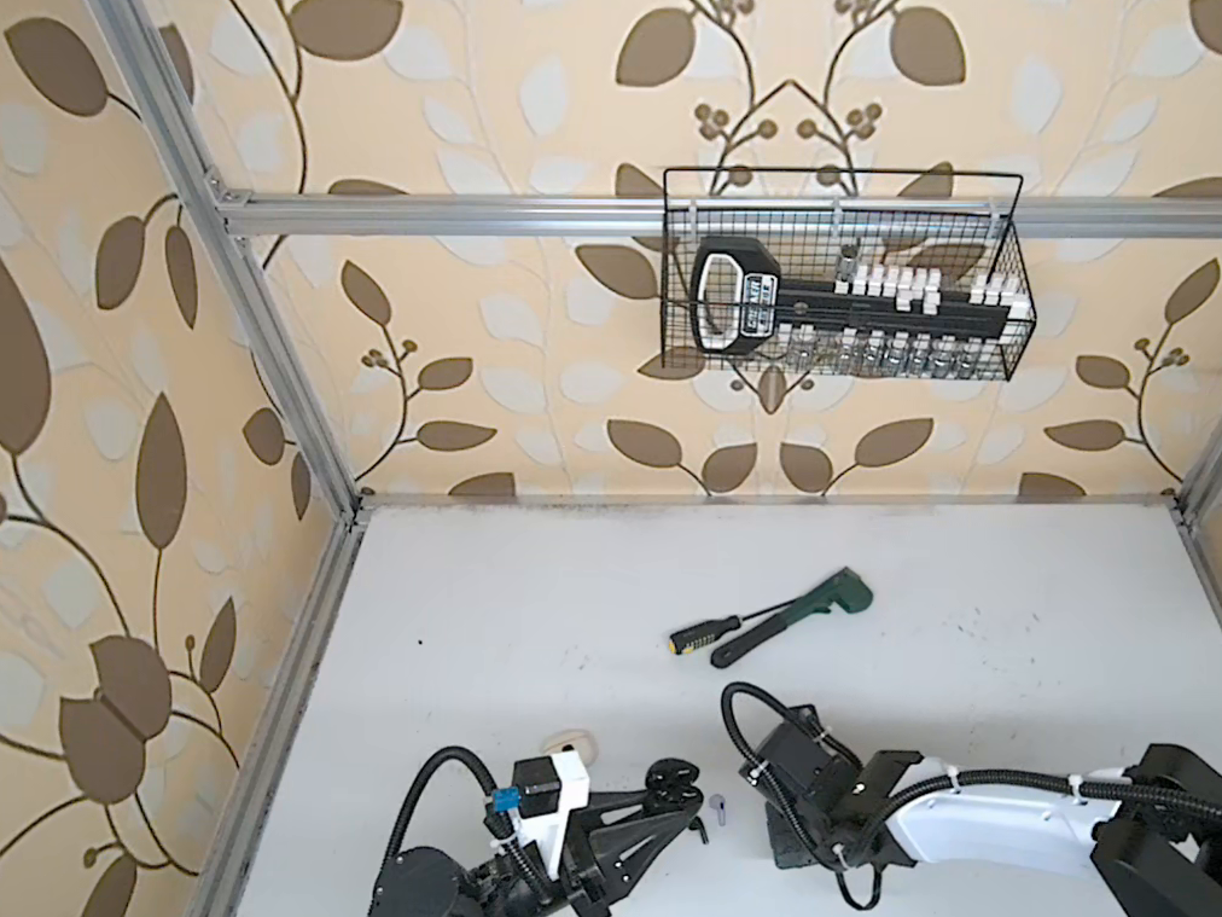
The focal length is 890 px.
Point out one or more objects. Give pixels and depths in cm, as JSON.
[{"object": "black yellow screwdriver", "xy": [687, 638], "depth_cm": 105.2}, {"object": "green pipe wrench", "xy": [847, 591], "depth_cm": 110.9}]
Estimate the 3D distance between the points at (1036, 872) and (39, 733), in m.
0.770
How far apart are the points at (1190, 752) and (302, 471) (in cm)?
108.4
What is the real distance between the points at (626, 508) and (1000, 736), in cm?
56.8
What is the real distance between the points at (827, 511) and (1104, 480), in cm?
38.7
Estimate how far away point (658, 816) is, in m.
0.666
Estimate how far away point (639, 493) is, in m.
1.240
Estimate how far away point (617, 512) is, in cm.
121.8
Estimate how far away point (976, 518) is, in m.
1.216
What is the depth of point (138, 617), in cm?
83.8
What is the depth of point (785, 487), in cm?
125.2
